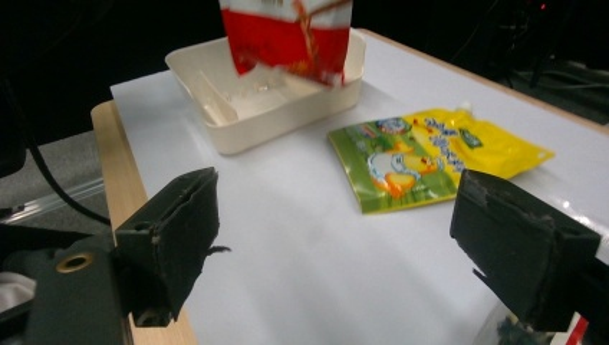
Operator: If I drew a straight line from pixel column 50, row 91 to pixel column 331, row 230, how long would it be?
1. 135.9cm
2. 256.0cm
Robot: 1
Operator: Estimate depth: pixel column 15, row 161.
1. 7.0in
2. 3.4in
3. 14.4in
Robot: 3
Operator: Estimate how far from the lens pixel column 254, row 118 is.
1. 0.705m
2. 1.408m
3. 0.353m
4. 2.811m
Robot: 3
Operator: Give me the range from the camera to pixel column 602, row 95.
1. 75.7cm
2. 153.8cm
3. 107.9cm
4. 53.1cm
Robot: 2
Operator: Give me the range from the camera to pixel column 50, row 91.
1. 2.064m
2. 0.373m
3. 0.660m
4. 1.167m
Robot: 4
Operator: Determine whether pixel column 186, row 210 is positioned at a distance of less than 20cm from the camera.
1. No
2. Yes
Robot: 2
